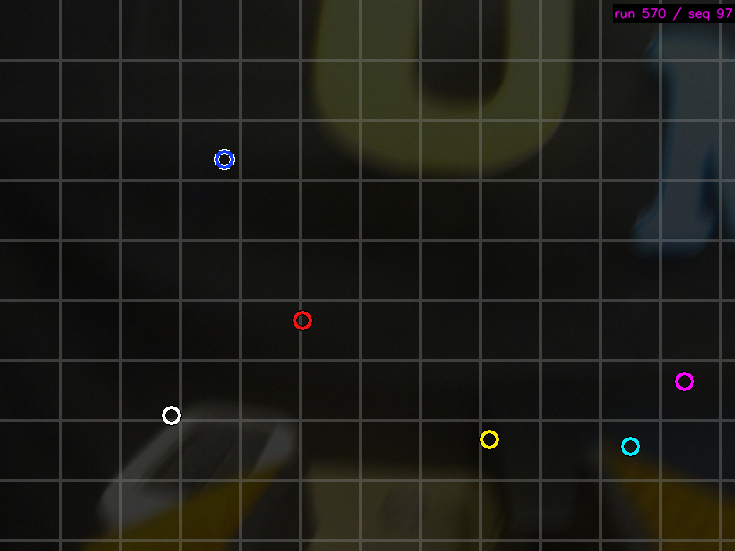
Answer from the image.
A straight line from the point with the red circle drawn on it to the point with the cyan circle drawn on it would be 42.0 centimetres long.
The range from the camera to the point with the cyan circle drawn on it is 51.7 centimetres.
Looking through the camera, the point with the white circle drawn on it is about 79.3 centimetres away.
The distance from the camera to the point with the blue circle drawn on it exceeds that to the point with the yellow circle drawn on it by 12.3 centimetres.
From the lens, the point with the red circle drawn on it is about 74.0 centimetres away.
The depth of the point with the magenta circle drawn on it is 74.4 centimetres.
